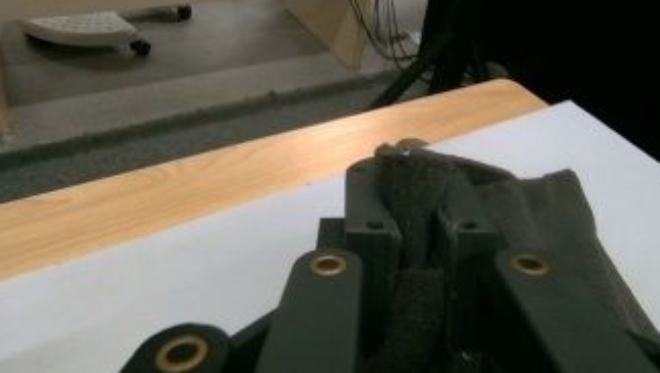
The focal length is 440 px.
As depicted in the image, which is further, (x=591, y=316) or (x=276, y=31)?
(x=276, y=31)

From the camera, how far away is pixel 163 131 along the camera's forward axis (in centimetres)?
136.6

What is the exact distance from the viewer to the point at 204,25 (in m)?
1.87

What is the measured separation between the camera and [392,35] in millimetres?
1824

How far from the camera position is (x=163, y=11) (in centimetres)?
191.4

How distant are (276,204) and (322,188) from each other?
0.05m

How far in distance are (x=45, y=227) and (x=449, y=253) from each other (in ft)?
1.25

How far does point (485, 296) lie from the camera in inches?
3.03

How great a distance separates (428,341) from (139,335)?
0.27 m

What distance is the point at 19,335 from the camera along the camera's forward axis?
28.9 centimetres

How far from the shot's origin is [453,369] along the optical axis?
8.3 centimetres

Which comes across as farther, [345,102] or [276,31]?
[276,31]

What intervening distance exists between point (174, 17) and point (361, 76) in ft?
2.80

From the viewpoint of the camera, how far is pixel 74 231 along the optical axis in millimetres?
369

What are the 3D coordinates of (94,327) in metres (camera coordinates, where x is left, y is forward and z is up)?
(0.152, 0.297, -0.091)

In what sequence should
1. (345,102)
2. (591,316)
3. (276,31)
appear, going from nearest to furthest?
(591,316)
(345,102)
(276,31)

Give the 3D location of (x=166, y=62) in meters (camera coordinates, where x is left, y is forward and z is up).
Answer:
(0.598, 1.636, 0.457)

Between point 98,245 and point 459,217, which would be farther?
point 98,245

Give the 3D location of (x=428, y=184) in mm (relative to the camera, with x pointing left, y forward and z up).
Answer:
(-21, 93, 0)

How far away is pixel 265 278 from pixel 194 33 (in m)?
1.70

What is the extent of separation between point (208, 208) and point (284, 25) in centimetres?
173.2

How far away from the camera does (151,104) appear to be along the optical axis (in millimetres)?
1448

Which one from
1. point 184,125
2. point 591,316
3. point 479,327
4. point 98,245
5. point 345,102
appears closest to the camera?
point 591,316
